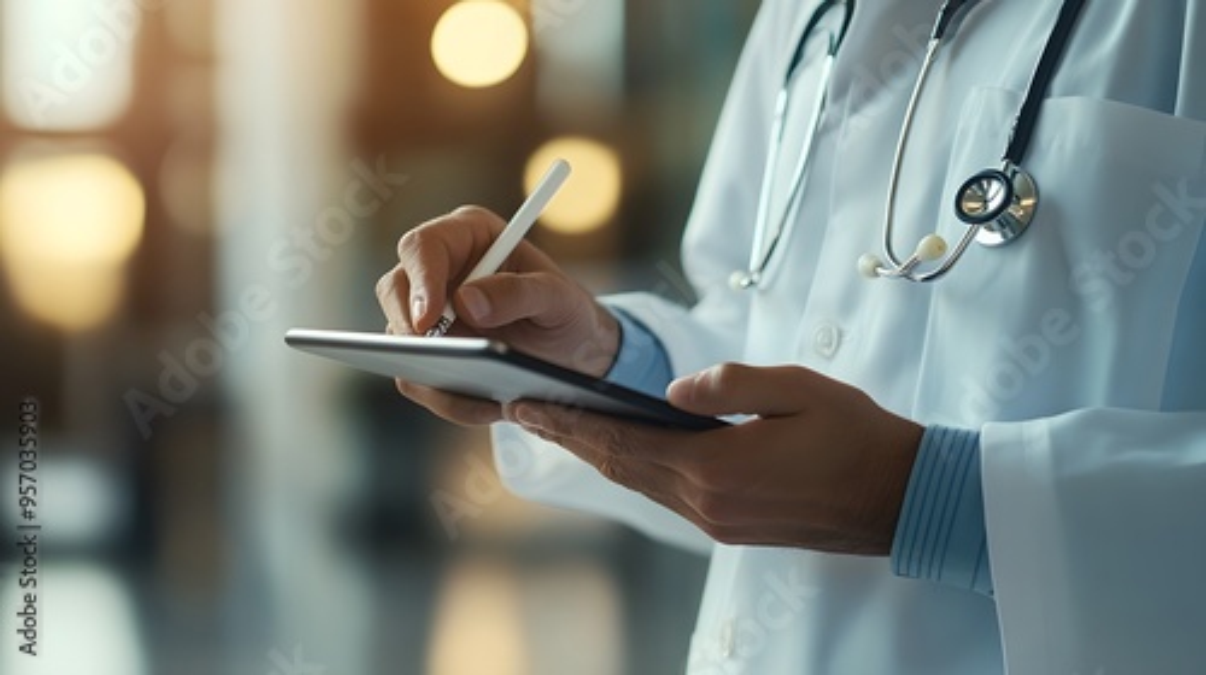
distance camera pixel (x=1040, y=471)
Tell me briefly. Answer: 102.0 cm.
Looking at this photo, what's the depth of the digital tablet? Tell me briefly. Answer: About 95.7 cm.
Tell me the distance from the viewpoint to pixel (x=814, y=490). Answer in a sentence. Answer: Its depth is about 102.0 cm.
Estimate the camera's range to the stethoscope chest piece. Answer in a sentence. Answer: The stethoscope chest piece sits about 106.2 cm away.
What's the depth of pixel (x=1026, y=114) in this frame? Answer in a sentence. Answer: Pixel (x=1026, y=114) sits about 108.0 cm away.
